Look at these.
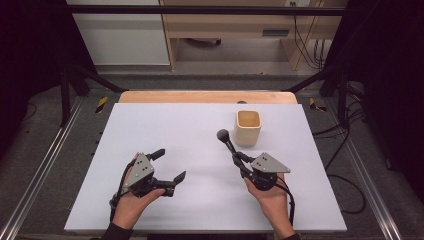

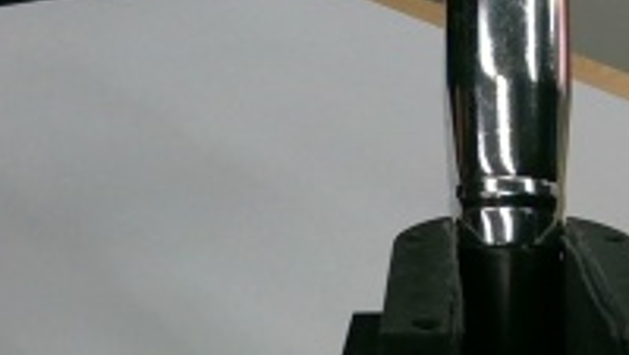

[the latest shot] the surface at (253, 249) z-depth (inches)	11.3
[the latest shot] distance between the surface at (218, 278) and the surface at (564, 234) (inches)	7.8
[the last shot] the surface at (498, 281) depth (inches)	3.2
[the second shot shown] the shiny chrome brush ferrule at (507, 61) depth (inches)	3.3
